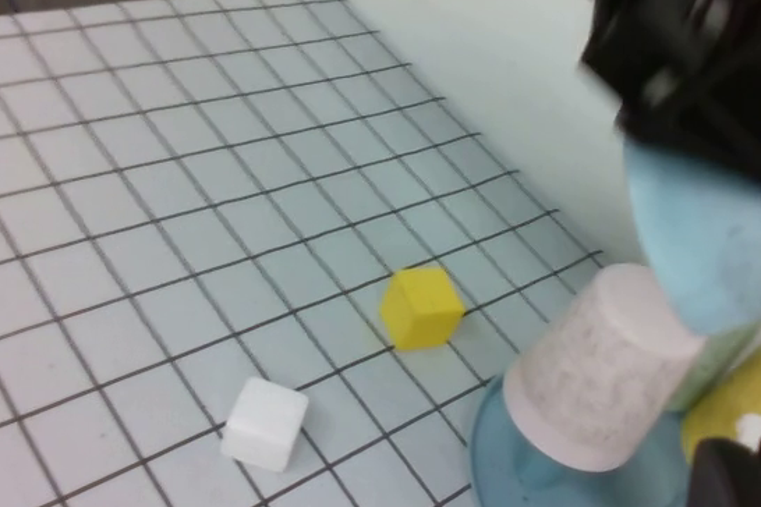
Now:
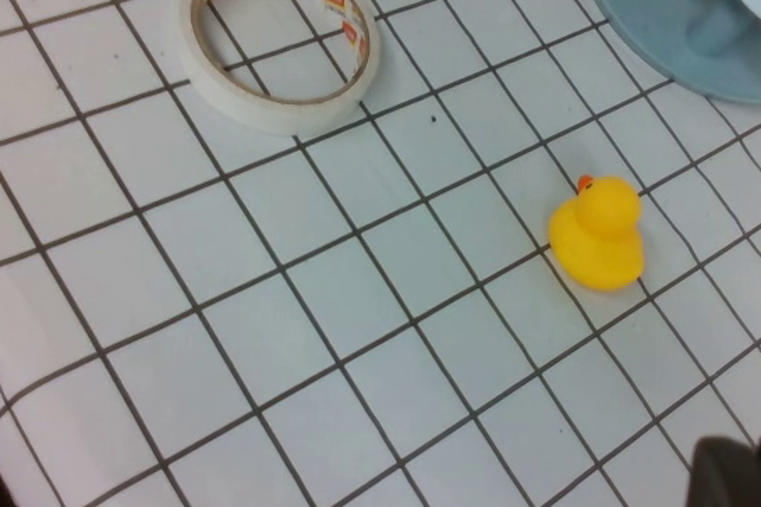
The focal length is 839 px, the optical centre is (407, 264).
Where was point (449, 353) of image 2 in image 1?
out of view
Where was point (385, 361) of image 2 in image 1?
out of view
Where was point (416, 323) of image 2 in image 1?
out of view
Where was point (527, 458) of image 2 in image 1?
out of view
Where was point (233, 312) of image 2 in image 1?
out of view
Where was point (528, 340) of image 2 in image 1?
out of view
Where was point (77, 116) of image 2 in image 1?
out of view
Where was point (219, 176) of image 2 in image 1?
out of view
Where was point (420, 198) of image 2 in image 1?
out of view
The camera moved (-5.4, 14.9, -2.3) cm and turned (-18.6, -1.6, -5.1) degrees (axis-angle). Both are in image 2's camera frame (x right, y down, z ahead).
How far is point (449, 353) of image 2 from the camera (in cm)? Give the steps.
Match in image 1: out of view, so can't triangulate
Estimated depth ≈ 36.1 cm
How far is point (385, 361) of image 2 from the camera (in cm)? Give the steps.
Match in image 1: out of view, so can't triangulate
Estimated depth ≈ 34.9 cm
